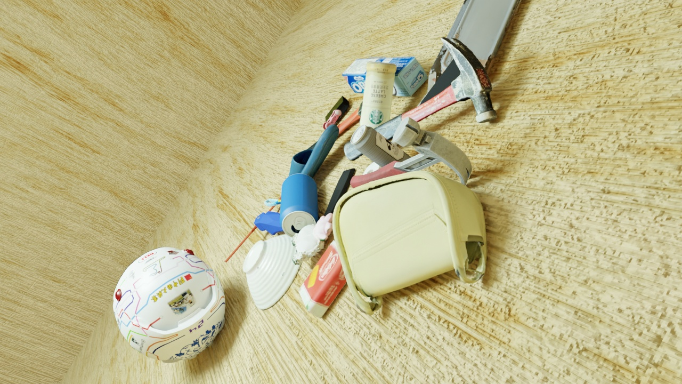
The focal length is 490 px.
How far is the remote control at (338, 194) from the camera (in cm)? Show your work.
Opposite edges: (350, 168), (330, 213)
Real size parallel to the image plane ~ 10.0 cm
Size in pixels = sqrt((350 - 330)**2 + (213 - 168)**2) = 49 px
Depth = focal length * real size / size in pixels = 490 * 10.0 / 49 = 100.0 cm
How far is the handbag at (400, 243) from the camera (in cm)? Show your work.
Opposite edges: (338, 253), (483, 208)
Real size parallel to the image plane ~ 20.4 cm
Size in pixels = sqrt((483 - 338)**2 + (253 - 208)**2) = 152 px
Depth = focal length * real size / size in pixels = 490 * 20.4 / 152 = 65.8 cm
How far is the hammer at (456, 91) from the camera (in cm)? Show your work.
Opposite edges: (344, 153), (495, 110)
Real size parallel to the image plane ~ 26.2 cm
Size in pixels = sqrt((495 - 344)**2 + (153 - 110)**2) = 157 px
Depth = focal length * real size / size in pixels = 490 * 26.2 / 157 = 81.8 cm
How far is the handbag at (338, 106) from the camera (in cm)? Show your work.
Opposite edges: (345, 98), (326, 121)
Real size parallel to the image plane ~ 8.1 cm
Size in pixels = sqrt((345 - 326)**2 + (121 - 98)**2) = 30 px
Depth = focal length * real size / size in pixels = 490 * 8.1 / 30 = 132.3 cm
